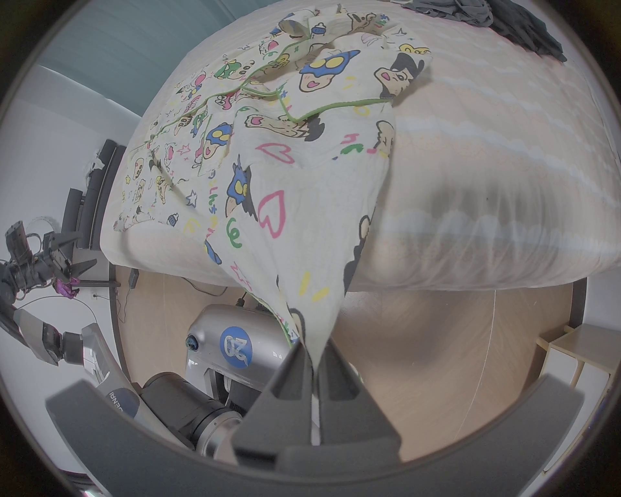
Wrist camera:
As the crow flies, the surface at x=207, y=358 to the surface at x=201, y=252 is 34.6 cm.
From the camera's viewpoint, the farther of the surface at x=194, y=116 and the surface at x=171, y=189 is the surface at x=194, y=116.
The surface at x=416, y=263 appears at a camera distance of 9.9 cm.
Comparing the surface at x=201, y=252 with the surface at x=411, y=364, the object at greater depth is the surface at x=411, y=364.
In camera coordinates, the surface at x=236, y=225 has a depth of 11.3 cm.
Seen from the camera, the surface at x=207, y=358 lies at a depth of 33.3 cm.
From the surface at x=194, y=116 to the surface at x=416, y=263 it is 35.3 cm.
